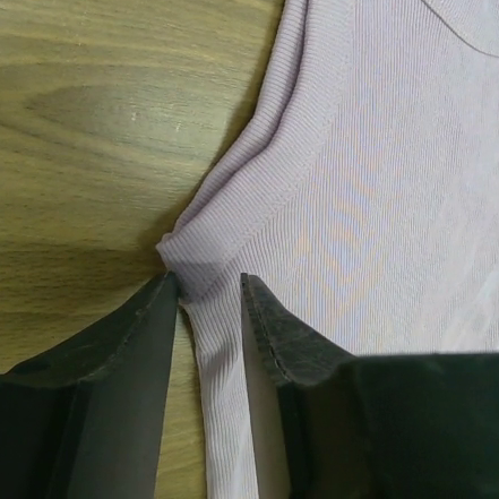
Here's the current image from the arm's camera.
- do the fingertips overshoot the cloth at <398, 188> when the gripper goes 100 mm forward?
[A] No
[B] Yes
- [B]
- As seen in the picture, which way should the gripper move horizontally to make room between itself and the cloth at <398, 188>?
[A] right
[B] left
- [B]
